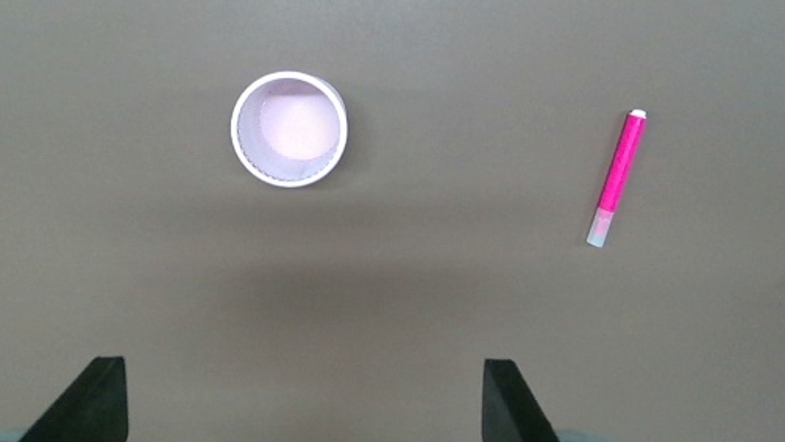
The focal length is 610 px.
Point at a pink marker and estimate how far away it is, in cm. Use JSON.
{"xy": [632, 128], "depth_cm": 54.6}
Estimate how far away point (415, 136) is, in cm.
56.2
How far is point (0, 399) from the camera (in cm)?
61.2
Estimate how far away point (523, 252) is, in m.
0.575
